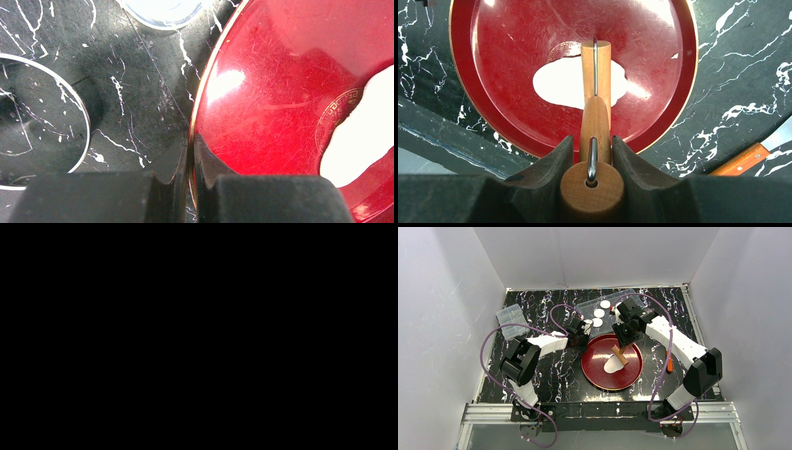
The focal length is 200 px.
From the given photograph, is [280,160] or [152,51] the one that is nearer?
[152,51]

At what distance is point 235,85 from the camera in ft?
0.47

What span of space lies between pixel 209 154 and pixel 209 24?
0.08 m

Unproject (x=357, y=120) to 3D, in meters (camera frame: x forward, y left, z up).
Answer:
(0.169, -0.139, -0.006)

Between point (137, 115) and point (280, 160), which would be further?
point (280, 160)

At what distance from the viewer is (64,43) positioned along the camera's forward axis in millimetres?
116

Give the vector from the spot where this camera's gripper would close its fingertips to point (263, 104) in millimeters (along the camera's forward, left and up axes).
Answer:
(3, -56, 24)

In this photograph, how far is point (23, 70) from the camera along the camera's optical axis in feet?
0.38

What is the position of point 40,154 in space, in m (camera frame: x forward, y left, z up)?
(0.134, 0.103, -0.028)

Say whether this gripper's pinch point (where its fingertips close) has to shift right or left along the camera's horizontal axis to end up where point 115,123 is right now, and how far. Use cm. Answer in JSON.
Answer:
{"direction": "left", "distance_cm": 5.1}

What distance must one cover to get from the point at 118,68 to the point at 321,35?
144 millimetres

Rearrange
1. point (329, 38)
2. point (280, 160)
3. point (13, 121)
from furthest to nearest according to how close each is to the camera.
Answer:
point (280, 160) → point (329, 38) → point (13, 121)

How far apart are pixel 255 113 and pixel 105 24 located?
0.12m

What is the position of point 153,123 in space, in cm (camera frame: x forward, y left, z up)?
(14.2, 2.8, -0.7)

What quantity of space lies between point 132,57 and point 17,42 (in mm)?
62

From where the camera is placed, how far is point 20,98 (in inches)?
4.76

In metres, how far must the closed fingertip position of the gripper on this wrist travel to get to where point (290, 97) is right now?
0.08

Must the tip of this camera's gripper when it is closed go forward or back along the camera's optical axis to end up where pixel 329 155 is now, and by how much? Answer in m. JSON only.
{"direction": "forward", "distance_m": 0.031}

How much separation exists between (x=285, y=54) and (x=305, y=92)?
3.6cm

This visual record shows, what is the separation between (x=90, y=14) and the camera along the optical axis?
0.11 meters

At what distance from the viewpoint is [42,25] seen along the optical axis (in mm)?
111

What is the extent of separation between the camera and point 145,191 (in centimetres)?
3.4

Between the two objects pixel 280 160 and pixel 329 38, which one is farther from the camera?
pixel 280 160

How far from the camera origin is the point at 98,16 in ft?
0.38

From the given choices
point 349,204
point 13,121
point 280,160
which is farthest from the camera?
point 349,204

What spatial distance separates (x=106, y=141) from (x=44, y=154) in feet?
0.14

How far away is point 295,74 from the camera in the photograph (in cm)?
14.9
